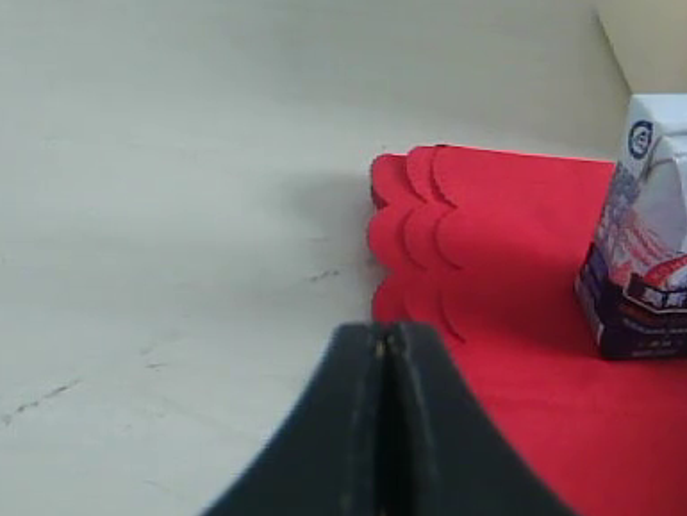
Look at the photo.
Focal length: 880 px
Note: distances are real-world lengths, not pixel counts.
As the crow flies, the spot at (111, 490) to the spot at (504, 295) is 169 mm.
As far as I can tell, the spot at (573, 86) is 530 mm from the camera.
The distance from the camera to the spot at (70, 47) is 527 mm.
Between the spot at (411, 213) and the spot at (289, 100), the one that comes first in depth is the spot at (411, 213).
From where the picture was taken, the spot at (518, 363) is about 348 mm away.
